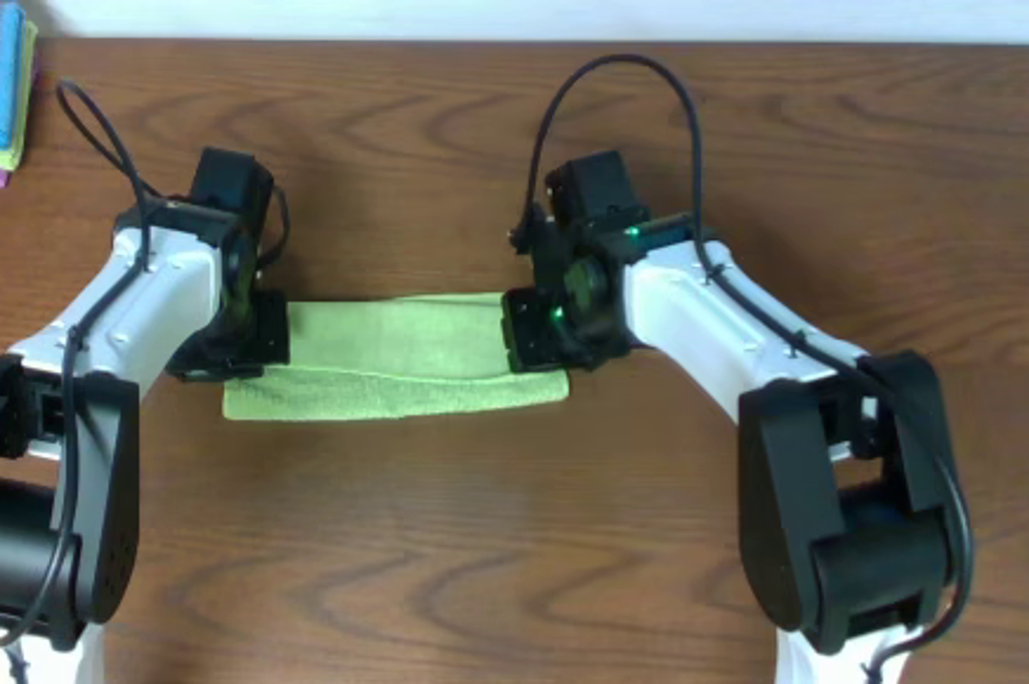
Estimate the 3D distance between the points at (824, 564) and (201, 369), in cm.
51.1
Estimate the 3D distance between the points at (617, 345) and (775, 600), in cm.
36.8
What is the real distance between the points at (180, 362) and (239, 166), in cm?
17.5
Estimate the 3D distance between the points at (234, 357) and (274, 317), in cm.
4.8
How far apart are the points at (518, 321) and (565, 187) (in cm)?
12.0
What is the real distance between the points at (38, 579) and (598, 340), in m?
0.470
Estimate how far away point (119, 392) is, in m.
0.516
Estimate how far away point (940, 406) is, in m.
0.518
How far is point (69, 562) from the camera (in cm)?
51.7
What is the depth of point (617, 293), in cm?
70.2
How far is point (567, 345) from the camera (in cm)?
84.6
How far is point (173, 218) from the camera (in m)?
0.691
